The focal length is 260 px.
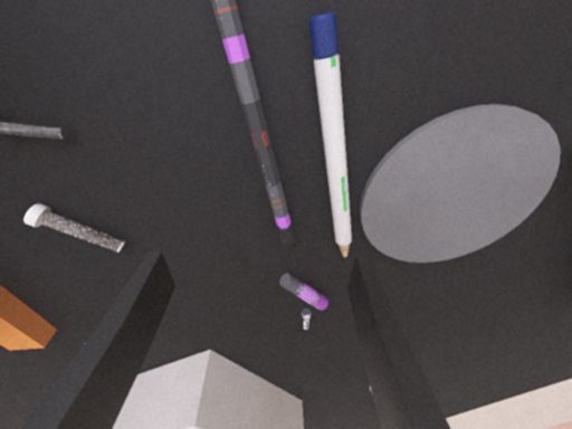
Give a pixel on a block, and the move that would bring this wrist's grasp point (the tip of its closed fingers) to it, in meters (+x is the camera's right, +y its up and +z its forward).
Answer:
[21,324], offset (-0.196, -0.063, 0.094)

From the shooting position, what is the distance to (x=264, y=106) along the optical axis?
115 mm

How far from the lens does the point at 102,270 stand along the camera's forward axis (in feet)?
0.594

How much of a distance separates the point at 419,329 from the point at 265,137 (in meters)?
0.233

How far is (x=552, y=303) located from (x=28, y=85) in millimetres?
378

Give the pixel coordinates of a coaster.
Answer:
[459, 183]

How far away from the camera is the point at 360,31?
0.324 feet

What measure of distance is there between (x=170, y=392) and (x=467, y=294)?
0.928 feet

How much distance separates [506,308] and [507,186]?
0.483ft

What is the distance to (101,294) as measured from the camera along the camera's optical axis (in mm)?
198

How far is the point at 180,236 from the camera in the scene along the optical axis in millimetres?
162

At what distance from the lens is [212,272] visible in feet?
0.605

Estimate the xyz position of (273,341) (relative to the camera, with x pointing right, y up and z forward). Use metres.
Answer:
(-0.013, -0.124, 0.250)

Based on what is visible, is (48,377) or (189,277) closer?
(189,277)

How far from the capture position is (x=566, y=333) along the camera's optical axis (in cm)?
25.3

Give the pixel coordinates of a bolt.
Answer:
[70, 227]

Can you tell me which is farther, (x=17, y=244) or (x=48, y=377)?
(x=48, y=377)

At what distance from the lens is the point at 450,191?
5.54 inches

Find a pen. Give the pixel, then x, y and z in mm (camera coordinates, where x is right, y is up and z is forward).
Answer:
(332, 121), at (20, 40, 110)

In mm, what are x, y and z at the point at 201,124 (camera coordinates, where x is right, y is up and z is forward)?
(-39, 42, 119)

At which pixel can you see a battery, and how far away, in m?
[303, 291], 0.186 m

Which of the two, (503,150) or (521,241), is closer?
(503,150)

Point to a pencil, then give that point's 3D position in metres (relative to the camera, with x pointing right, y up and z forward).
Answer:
(253, 110), at (-0.014, 0.044, 0.108)
